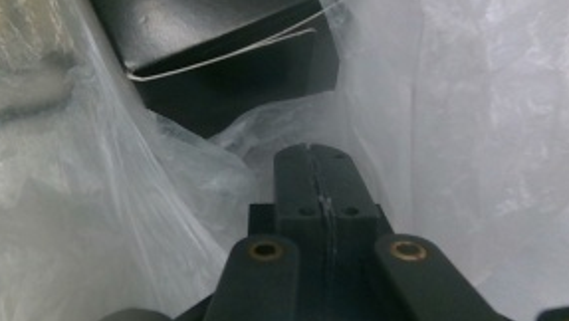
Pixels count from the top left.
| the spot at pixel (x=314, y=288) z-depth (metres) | 0.08 |
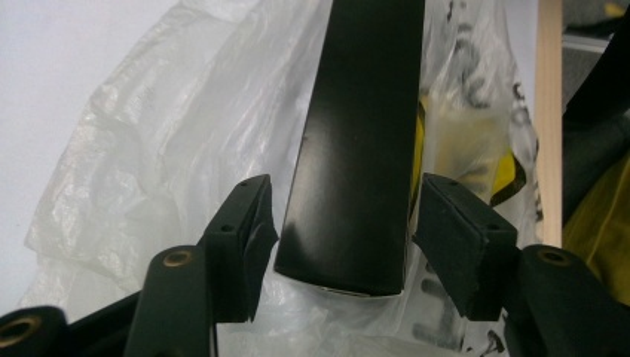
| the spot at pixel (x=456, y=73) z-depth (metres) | 0.19 |
